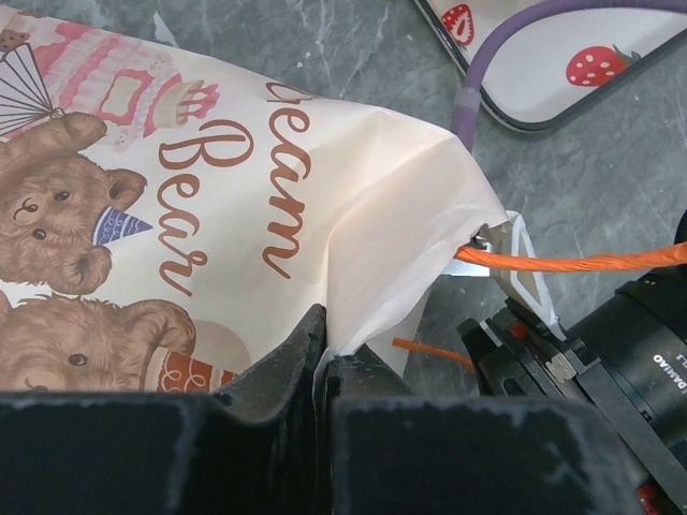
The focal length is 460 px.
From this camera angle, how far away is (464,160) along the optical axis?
0.142 meters

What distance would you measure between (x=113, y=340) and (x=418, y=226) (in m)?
0.132

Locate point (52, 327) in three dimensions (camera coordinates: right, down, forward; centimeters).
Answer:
(-12.0, 2.9, 19.1)

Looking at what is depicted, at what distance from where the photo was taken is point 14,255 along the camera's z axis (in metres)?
0.203

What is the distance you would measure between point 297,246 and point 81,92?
147 mm

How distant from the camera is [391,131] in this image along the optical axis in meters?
0.156

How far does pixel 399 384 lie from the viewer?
0.086 meters

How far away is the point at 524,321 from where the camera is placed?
18.2 centimetres

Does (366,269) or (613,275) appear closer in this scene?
(366,269)

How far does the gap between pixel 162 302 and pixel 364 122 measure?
106mm

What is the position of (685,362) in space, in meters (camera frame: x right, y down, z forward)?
(0.123, 0.038, 0.162)

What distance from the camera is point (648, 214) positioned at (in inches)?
15.45

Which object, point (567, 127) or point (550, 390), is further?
point (567, 127)

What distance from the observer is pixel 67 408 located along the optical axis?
0.034 m

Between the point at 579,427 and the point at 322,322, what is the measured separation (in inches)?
3.79

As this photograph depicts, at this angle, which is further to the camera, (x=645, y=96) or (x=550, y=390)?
(x=645, y=96)

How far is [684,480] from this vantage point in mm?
155
